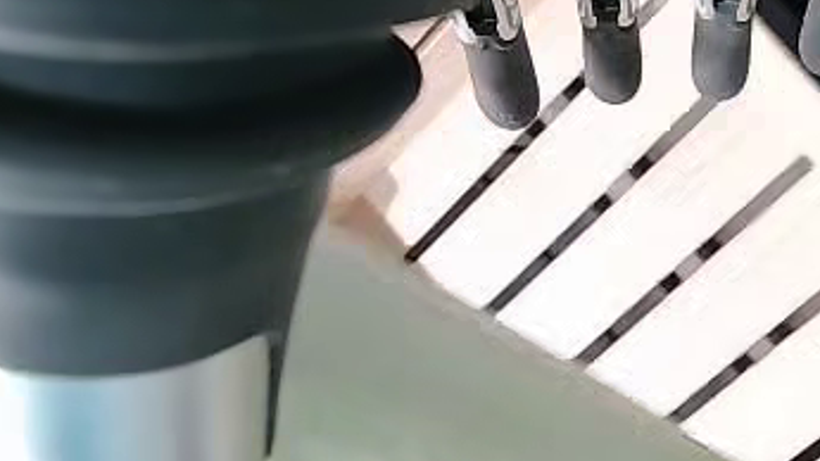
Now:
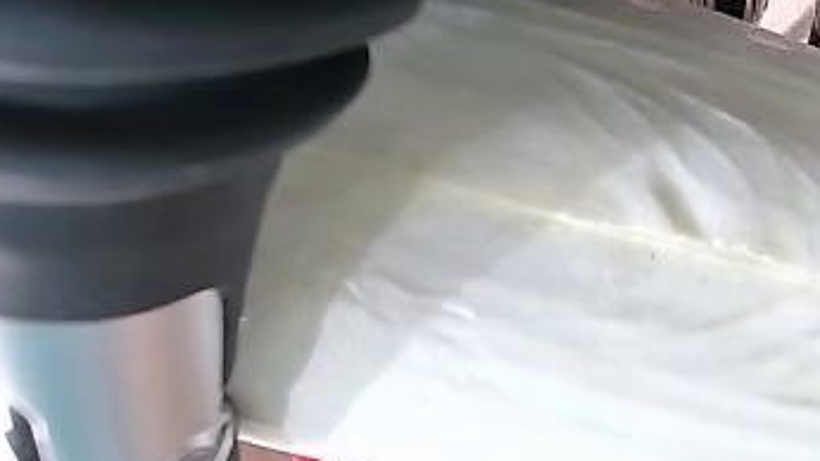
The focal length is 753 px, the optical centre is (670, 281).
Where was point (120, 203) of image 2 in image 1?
on the gripper
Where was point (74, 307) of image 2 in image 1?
on the gripper
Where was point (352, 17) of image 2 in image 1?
on the gripper
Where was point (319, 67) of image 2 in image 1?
on the gripper
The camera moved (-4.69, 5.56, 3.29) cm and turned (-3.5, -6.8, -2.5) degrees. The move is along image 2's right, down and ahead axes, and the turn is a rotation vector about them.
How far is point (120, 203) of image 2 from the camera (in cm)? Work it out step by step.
Same point in image 1: it moves with the camera, so can't triangulate
Depth by eye ≈ 5.3 cm
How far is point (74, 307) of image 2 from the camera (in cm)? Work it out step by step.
Same point in image 1: it moves with the camera, so can't triangulate
Depth by eye ≈ 5.7 cm
